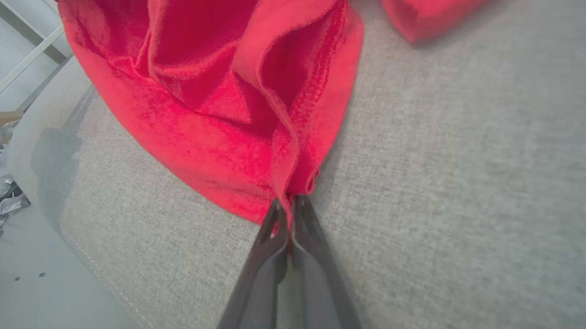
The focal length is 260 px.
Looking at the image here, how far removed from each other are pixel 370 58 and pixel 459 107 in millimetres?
45

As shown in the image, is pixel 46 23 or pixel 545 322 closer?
pixel 545 322

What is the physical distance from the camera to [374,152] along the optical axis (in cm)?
9.6

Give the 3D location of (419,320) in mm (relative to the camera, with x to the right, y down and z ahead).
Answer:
(34, 42, 68)

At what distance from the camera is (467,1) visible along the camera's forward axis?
0.099 m

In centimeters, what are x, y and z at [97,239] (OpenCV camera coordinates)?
(-12.0, 4.6, 15.4)

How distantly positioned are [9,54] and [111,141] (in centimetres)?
242.3

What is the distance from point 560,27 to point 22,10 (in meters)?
2.682

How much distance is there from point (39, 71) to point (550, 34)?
8.693ft

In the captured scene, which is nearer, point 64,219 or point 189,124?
point 189,124

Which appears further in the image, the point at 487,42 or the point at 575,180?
the point at 487,42

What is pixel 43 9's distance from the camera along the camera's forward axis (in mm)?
1772

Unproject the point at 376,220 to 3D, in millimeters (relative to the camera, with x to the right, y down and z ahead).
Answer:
(27, 18, 85)

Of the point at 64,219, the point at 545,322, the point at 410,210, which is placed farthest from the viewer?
the point at 64,219

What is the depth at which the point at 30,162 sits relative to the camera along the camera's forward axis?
0.905ft

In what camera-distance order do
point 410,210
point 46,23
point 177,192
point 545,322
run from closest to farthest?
point 545,322 < point 410,210 < point 177,192 < point 46,23

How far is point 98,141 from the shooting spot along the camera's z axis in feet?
0.687

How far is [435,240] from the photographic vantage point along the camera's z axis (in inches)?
2.95

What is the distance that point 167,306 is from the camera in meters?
0.109

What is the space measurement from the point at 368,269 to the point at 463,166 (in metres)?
0.043

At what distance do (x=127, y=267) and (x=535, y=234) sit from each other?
0.166 m

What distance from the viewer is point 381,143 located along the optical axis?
9.6cm

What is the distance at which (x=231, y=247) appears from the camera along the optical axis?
0.104 m
